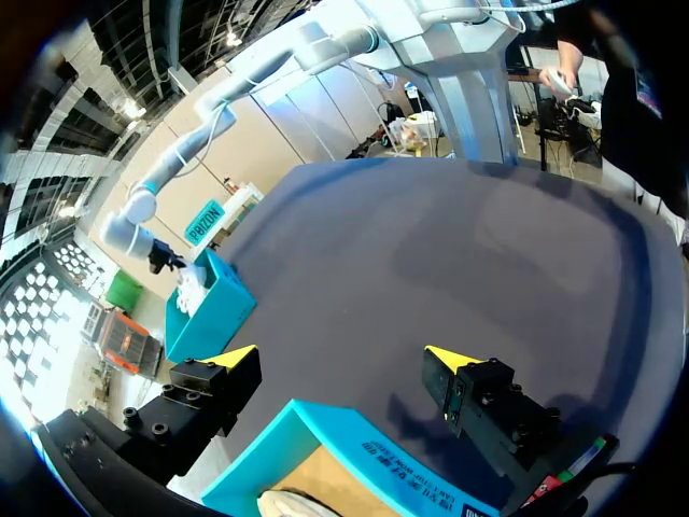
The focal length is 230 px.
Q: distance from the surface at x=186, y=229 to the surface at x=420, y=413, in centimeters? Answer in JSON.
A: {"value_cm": 207.9}
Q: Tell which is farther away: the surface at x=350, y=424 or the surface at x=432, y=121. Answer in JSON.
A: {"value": "surface at x=432, y=121"}
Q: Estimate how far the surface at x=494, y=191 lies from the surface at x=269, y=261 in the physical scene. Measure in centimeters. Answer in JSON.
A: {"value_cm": 67.0}
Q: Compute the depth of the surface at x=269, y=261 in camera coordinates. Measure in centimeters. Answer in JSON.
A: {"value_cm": 71.2}
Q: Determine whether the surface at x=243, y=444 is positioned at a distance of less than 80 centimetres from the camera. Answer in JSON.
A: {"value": true}
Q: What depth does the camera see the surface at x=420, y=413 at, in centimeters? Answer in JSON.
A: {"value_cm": 25.8}
